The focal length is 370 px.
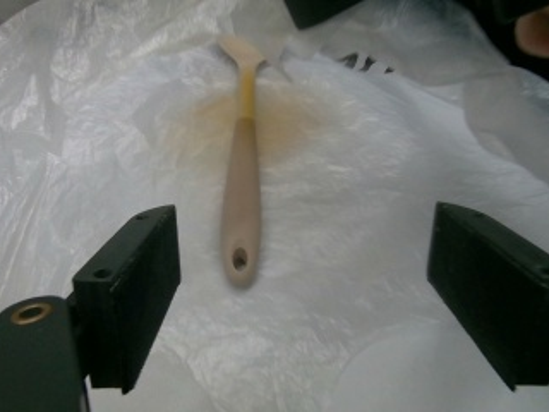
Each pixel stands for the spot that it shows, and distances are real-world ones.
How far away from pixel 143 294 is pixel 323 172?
0.198 metres

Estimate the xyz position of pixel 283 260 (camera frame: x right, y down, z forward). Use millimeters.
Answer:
(5, 30, 209)

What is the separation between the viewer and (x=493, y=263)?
0.260 feet

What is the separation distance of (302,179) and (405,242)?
7.8 cm

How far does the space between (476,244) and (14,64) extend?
0.375 m

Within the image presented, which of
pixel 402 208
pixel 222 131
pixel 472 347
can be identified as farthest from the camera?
pixel 222 131

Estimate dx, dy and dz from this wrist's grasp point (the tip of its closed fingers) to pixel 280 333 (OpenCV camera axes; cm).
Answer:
(-0.4, 5.5, 6.7)

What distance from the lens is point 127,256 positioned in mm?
73

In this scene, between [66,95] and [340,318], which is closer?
[340,318]

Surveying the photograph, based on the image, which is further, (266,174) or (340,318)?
(266,174)

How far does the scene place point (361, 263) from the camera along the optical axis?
21.4 centimetres

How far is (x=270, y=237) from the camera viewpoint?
21.8cm

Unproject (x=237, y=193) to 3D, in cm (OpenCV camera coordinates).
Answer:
(-2.3, -0.8, 23.2)

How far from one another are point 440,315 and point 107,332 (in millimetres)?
179

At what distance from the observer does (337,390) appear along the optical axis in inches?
6.55

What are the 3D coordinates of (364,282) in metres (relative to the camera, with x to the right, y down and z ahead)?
(0.049, 0.042, 0.206)

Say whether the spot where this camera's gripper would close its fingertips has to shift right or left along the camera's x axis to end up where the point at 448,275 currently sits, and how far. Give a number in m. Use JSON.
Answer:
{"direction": "right", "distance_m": 0.037}

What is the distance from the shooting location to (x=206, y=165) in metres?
0.252

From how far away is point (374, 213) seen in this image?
0.791ft

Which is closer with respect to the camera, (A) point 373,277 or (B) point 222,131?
(A) point 373,277

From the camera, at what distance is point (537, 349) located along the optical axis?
0.229ft

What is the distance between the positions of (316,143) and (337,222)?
3.02 inches

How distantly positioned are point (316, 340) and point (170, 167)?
143mm

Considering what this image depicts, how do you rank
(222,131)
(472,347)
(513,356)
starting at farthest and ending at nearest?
(222,131)
(472,347)
(513,356)

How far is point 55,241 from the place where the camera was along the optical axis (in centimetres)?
20.0

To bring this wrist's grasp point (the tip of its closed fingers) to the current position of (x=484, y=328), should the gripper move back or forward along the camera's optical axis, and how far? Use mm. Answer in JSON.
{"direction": "back", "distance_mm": 32}

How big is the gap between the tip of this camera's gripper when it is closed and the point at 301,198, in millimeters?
130
